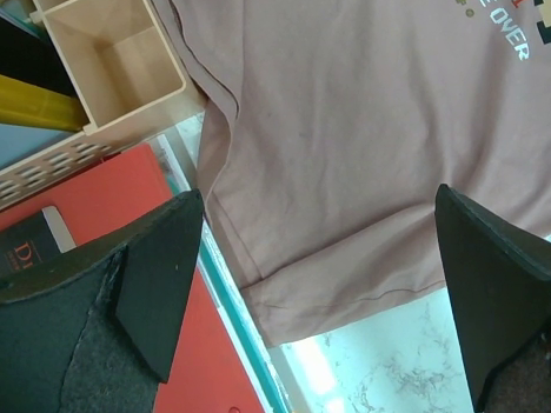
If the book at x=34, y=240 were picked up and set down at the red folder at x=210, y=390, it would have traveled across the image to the right.
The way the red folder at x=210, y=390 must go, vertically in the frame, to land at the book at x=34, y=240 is up.
